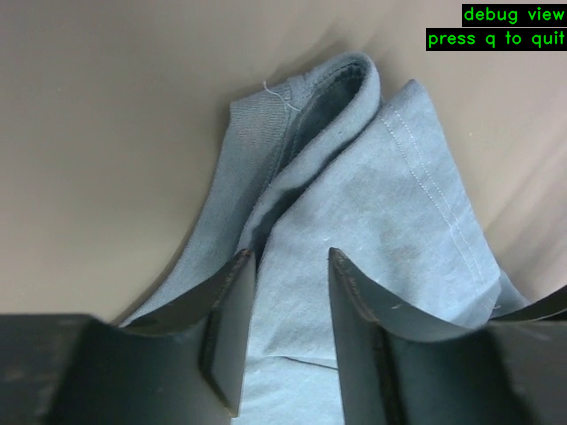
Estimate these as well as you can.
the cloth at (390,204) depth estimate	6.8 in
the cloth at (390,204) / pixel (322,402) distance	6.7 in
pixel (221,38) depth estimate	5.0 in
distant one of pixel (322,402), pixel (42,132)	pixel (322,402)
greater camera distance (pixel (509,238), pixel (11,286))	pixel (509,238)
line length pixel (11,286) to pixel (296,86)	5.5 in
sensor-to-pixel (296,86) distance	5.5 in
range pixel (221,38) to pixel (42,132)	2.8 in
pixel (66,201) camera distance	5.1 in
